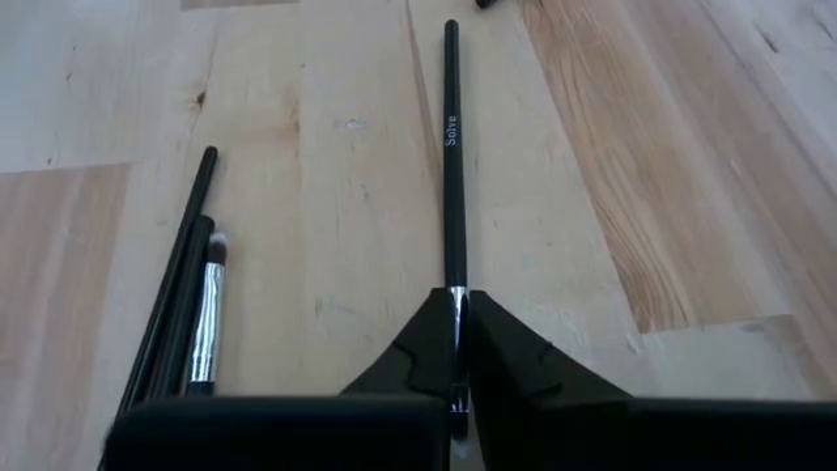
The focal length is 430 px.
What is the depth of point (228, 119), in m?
0.113
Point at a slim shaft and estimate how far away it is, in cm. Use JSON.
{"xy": [454, 182], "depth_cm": 10.7}
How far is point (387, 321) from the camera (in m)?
0.093
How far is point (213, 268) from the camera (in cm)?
9.6
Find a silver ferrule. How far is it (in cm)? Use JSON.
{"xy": [204, 353], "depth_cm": 8.8}
